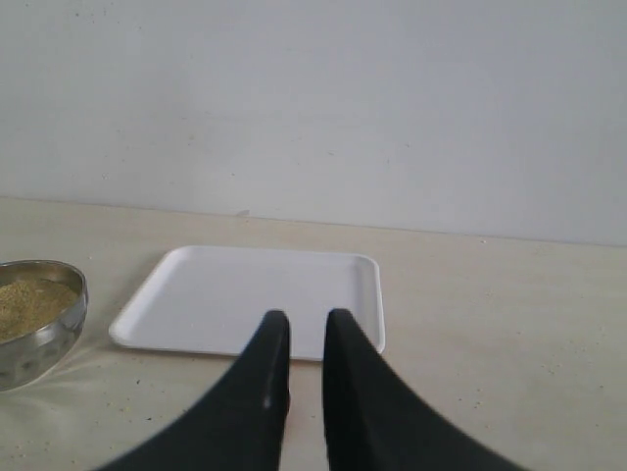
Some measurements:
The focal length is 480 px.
Query: Which way to the steel bowl at 39,335 from the tool tip, left or right?
A: right B: left
Result: B
Query: Is the tray at 246,295 on the left or right of the gripper as seen in the photo?
A: right B: left
Result: B
Query: Along the gripper's pointing direction, how far is the fingertip plane from the tray at 246,295?
A: 0.73 m B: 0.36 m
Result: B
Query: What is the projected distance from the fingertips to the steel bowl at 39,335 along the approach direction?
A: 0.10 m B: 0.22 m C: 0.15 m
Result: B
